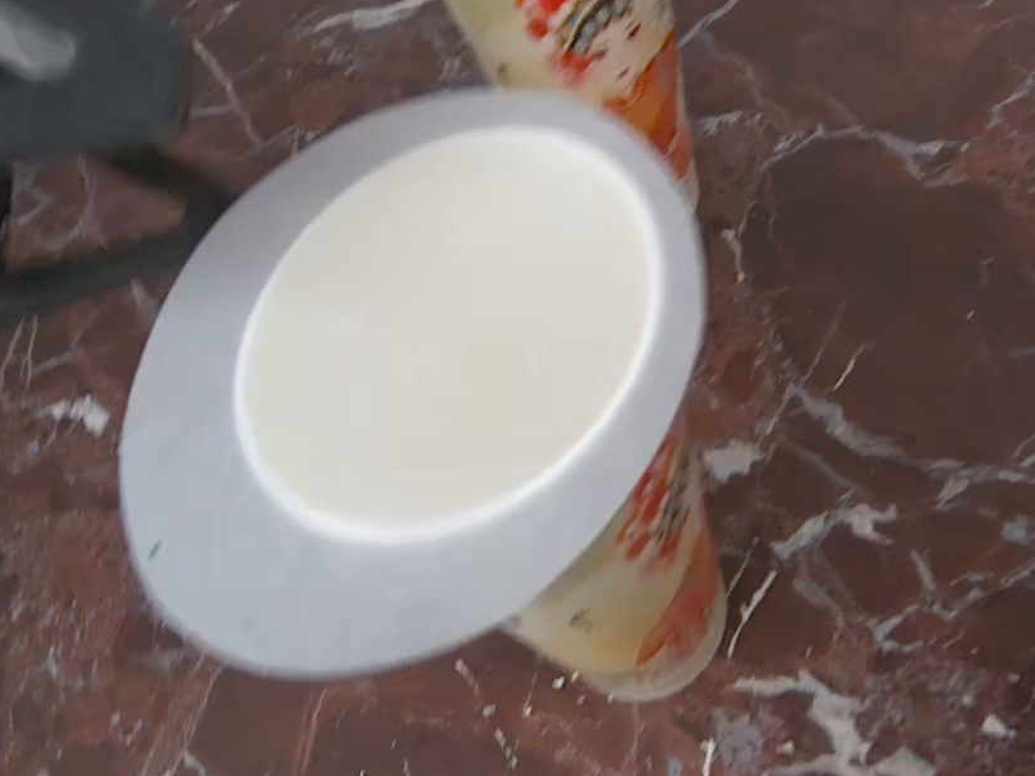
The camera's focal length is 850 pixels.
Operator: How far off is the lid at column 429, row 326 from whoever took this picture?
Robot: 16.4 cm
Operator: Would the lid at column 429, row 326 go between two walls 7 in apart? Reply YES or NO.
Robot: YES
